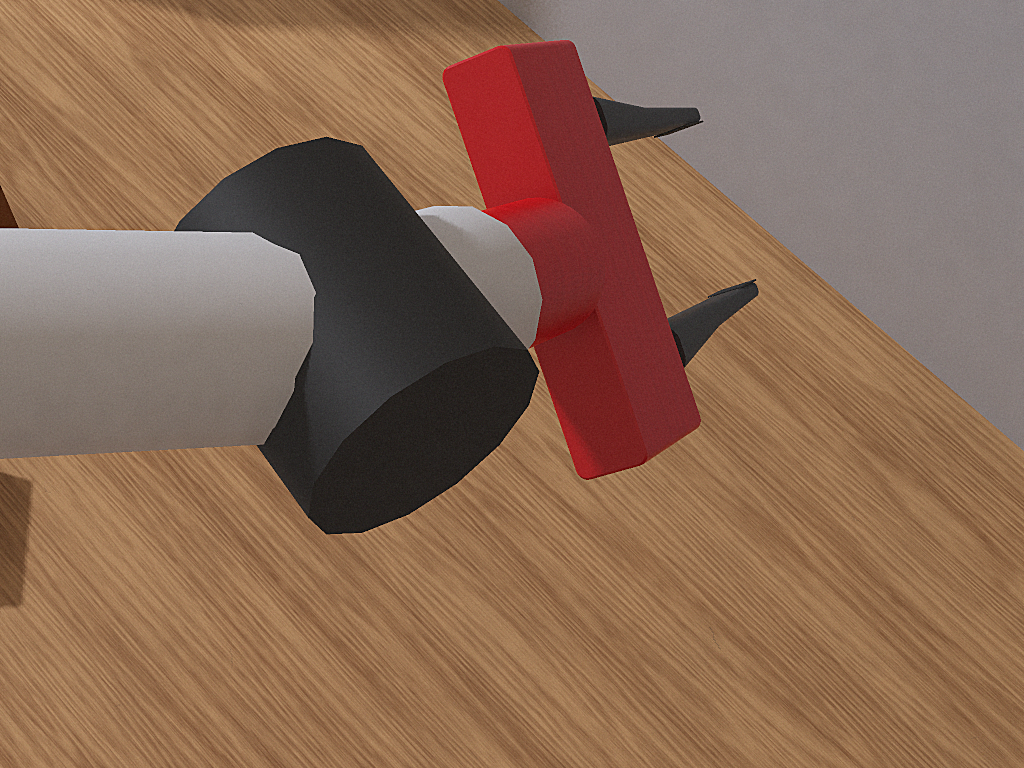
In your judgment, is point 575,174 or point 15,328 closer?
point 15,328

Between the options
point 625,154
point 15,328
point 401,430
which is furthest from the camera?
point 625,154

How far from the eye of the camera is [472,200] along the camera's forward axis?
1118mm

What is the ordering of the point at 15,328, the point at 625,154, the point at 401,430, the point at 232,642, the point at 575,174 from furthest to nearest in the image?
the point at 625,154, the point at 232,642, the point at 575,174, the point at 401,430, the point at 15,328

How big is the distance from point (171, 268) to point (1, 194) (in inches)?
23.43

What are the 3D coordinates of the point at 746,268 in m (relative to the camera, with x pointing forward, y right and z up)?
(1.095, 0.133, 0.066)

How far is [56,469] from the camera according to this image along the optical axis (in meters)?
1.039

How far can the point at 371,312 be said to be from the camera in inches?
19.01

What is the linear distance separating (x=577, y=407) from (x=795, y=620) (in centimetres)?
38.7

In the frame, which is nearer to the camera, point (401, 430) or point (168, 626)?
point (401, 430)

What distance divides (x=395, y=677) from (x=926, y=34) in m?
0.410

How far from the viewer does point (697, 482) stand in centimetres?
103.3

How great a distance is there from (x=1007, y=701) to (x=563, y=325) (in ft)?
1.526

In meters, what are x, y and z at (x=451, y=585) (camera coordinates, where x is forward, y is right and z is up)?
(1.006, -0.032, -0.105)

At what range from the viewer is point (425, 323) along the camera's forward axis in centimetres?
48.3

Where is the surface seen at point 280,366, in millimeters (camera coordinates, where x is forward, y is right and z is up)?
(479, -58, 4)

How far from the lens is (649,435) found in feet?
2.121

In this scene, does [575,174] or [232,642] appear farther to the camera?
[232,642]

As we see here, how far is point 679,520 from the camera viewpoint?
3.354ft

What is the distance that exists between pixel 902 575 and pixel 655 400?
392 mm

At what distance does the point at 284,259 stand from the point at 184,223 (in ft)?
0.113

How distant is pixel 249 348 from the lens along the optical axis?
47.3cm

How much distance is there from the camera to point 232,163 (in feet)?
3.713
